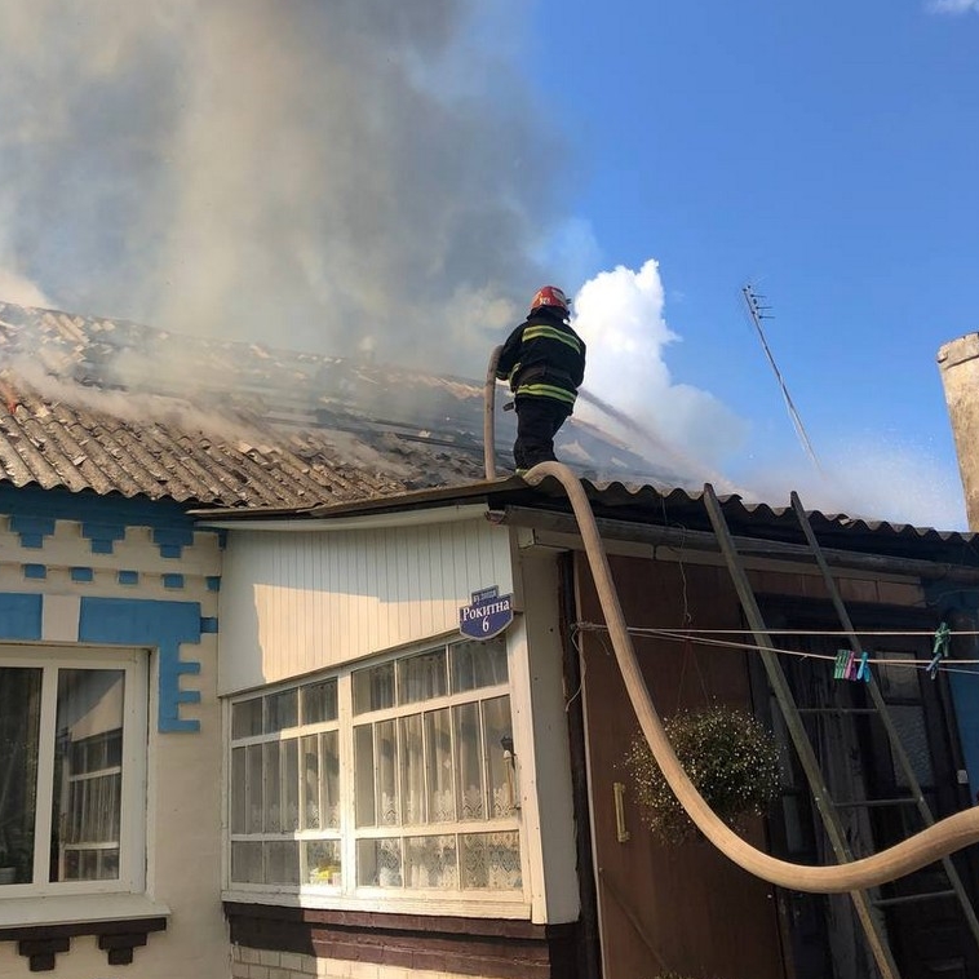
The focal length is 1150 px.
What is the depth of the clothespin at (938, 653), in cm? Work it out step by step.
Opposite edges: (945, 622), (934, 677)
Real span ≈ 25.6 cm
Apparent span = sqrt((945 - 934)^2 + (677 - 622)^2) = 56 px
Distance = focal length * real span / apparent span = 1150 * 25.6 / 56 = 525.7 cm
